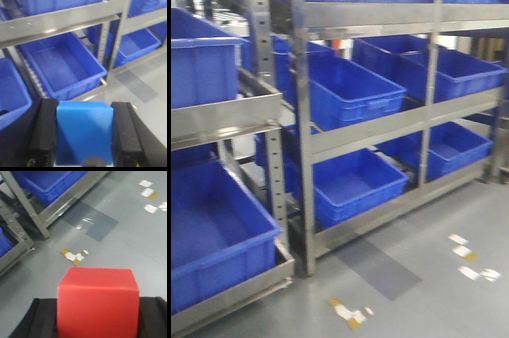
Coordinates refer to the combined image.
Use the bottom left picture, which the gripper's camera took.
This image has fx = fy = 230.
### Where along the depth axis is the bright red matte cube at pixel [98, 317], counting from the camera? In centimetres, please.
roughly 10.6 centimetres

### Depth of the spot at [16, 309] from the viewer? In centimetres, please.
roughly 131.8 centimetres

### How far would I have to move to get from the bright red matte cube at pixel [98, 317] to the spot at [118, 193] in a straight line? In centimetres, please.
roughly 155.4 centimetres

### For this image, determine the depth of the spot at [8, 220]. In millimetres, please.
roughly 1299 millimetres

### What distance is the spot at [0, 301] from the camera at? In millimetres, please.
roughly 1363 millimetres

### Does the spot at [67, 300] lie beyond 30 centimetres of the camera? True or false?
false

